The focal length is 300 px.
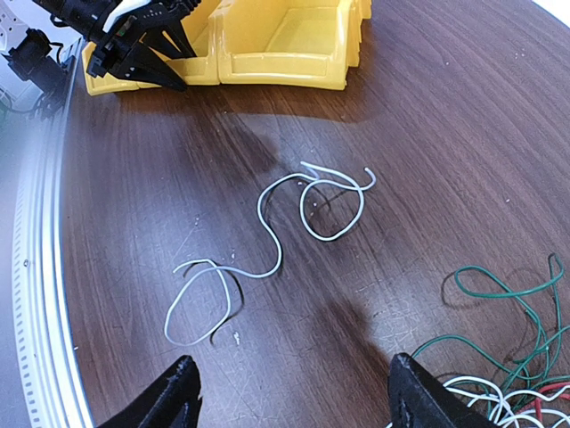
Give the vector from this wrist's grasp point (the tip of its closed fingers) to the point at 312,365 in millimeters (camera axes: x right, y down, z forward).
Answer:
(13, 45, 88)

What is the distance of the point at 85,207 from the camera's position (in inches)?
11.51

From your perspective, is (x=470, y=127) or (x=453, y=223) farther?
(x=470, y=127)

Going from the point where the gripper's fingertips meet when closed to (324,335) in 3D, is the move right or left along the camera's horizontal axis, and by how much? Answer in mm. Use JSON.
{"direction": "right", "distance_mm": 21}

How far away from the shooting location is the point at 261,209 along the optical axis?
0.232 m

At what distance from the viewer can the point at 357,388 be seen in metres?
0.167

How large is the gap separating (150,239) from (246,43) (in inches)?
8.33

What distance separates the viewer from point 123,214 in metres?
0.271

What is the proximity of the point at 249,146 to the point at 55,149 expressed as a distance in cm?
34.8

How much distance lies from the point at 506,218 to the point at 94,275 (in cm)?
36.3

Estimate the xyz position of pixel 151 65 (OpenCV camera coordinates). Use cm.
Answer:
(-13.1, -14.0, 24.5)

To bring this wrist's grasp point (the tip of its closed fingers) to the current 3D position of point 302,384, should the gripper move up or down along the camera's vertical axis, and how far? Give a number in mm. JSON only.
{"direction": "down", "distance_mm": 59}

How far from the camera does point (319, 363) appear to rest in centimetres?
18.0

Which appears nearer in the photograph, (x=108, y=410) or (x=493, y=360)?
(x=493, y=360)

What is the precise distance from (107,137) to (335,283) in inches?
12.82

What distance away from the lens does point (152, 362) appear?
8.11 inches

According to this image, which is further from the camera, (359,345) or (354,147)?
(354,147)

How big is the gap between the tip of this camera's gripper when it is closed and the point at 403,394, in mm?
37

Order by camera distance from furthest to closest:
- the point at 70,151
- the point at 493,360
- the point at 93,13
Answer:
the point at 70,151
the point at 93,13
the point at 493,360

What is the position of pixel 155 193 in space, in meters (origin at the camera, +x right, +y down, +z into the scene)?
(-0.127, -0.018, 0.268)

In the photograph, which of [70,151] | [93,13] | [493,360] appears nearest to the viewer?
[493,360]

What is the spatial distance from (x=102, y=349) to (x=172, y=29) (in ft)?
1.018

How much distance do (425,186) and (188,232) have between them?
0.625 ft

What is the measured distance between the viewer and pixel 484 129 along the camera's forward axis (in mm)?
210

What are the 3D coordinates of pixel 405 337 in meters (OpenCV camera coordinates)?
(0.074, 0.080, 0.172)

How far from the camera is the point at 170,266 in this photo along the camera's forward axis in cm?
23.4

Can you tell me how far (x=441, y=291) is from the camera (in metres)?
0.177
